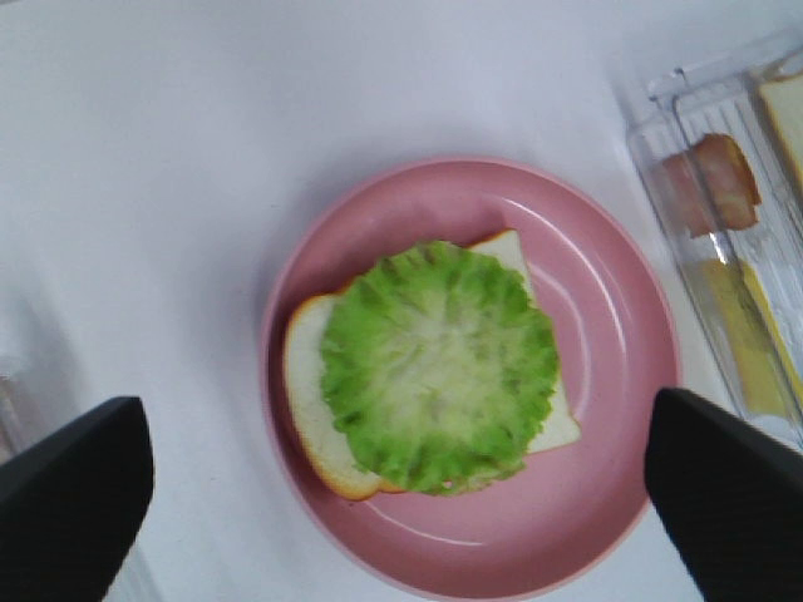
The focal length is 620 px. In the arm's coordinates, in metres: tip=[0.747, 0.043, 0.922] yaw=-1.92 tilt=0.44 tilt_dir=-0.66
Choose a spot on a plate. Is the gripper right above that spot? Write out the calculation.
Plate: at (511, 539)
Going straight down, the gripper lands at: (338, 361)
Offset right in the image ≈ 0.090 m
Offset up in the image ≈ -0.089 m
Image right, in the arm's axes = (cos(yaw), sin(yaw)) = (cos(-1.92), sin(-1.92)) = (-0.342, -0.940)
Image up, in the arm's axes = (-sin(yaw), cos(yaw)) = (0.940, -0.342)
Move = offset right · image right + offset up · image up = 0.090 · (-0.342, -0.940) + (-0.089) · (0.940, -0.342) = (-0.114, -0.054) m
Goal = tip + move = (0.747, 0.043) + (-0.114, -0.054) = (0.633, -0.011) m
Length of the move = √((-0.114)² + (-0.054)²) = 0.126 m
Lined up (within 0.02 m)? 0.126 ≥ 0.02, so no
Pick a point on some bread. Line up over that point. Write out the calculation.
Bread: at (324, 444)
Going straight down, the gripper lands at: (338, 361)
Offset right in the image ≈ -0.005 m
Offset up in the image ≈ -0.038 m
Image right, in the arm's axes = (cos(yaw), sin(yaw)) = (cos(-1.92), sin(-1.92)) = (-0.342, -0.940)
Image up, in the arm's axes = (-sin(yaw), cos(yaw)) = (0.940, -0.342)
Move = offset right · image right + offset up · image up = -0.005 · (-0.342, -0.940) + (-0.038) · (0.940, -0.342) = (-0.034, 0.018) m
Goal = tip + move = (0.747, 0.043) + (-0.034, 0.018) = (0.713, 0.061) m
Length of the move = √((-0.034)² + 0.018²) = 0.038 m
Lined up before the move (within 0.02 m)? 0.038 ≥ 0.02, so no
